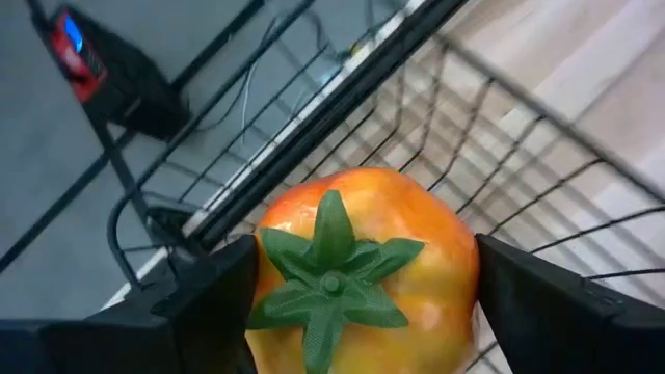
1. Should the gripper move to the right or to the left in order to pull away from the leaf crown at (330, 272)?
right
2. Measured directly from the gripper's fingertips, is the orange-red tomato at (357, 275) at most 0.4 inches away?
no
